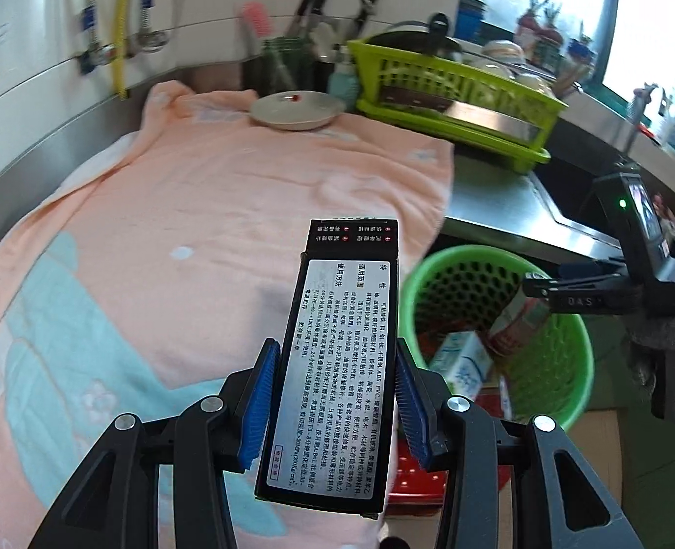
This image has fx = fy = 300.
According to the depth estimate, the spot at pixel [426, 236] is thirty-six centimetres from the camera.
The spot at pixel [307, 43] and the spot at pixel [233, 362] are sixty-seven centimetres apart.
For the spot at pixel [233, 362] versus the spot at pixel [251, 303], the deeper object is the spot at pixel [251, 303].
